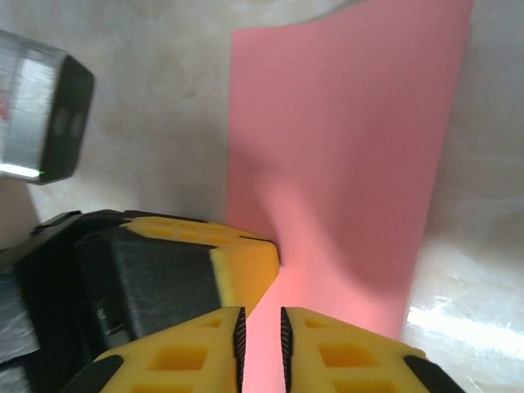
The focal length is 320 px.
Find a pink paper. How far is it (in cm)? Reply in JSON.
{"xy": [341, 98], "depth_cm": 11.9}
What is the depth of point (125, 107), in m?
0.19
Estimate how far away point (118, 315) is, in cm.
11.4
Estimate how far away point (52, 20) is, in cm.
20.8
